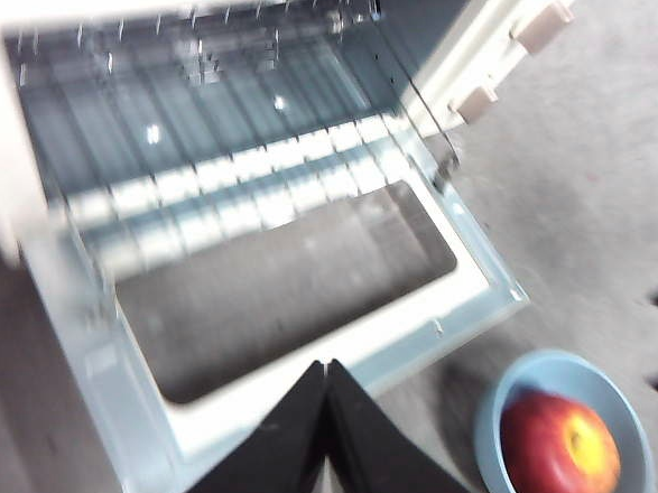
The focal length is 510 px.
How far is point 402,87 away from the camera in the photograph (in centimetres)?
39.0

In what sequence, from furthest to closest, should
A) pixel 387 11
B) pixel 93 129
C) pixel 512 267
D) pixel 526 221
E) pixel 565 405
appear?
pixel 526 221, pixel 512 267, pixel 387 11, pixel 93 129, pixel 565 405

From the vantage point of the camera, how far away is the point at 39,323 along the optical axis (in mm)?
303

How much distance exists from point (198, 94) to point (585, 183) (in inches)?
15.45

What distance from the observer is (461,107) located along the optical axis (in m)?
0.405

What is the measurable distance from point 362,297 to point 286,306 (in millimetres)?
61

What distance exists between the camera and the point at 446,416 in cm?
36.7

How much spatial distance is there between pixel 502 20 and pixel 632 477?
0.308m

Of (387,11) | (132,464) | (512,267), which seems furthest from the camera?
(512,267)

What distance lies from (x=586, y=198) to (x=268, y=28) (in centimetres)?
35.1

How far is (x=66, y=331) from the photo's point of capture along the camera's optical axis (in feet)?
0.875

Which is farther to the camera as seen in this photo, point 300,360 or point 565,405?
point 565,405

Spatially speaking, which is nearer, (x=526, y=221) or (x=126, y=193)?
(x=126, y=193)

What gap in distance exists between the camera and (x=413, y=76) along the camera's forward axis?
1.227 feet

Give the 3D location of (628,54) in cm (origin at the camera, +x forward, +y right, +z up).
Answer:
(67.0, 39.0, 25.1)

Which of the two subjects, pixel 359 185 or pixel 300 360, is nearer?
pixel 300 360

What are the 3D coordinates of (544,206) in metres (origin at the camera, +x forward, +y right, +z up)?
(0.493, 0.207, 0.038)

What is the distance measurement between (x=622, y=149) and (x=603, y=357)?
26.4 cm

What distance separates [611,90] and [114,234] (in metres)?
0.592

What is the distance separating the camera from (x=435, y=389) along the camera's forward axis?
0.373 meters

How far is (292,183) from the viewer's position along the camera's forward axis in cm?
35.7

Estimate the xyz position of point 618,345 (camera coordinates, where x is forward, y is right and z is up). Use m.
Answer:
(0.450, 0.254, -0.087)

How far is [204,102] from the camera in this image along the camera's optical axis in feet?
1.303
